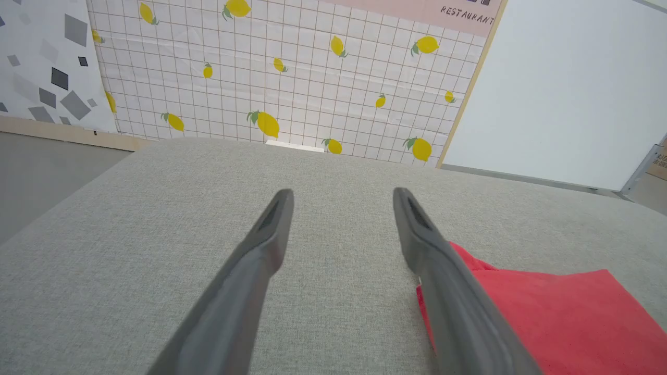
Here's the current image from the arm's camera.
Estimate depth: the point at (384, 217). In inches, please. 12.1
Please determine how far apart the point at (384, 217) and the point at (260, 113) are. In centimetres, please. 74.9
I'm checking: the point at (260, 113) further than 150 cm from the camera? Nope.
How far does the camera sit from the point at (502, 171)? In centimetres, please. 123.7
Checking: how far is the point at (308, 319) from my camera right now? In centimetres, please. 19.5
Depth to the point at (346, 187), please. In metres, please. 0.355
